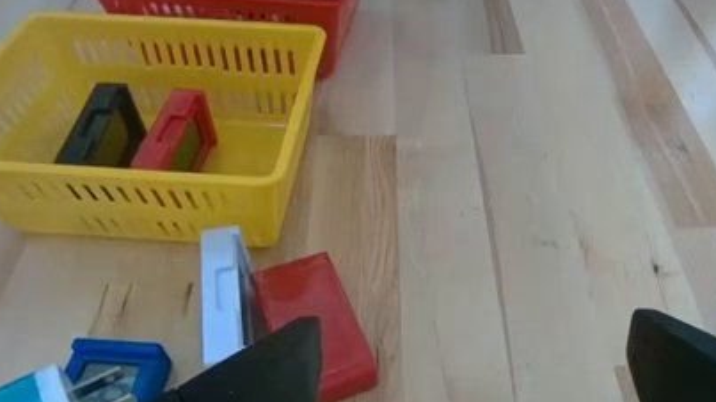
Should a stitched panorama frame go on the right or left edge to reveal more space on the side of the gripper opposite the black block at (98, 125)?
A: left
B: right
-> B
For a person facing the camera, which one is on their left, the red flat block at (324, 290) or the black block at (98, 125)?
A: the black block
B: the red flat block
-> B
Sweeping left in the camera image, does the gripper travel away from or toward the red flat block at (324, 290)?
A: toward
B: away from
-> A
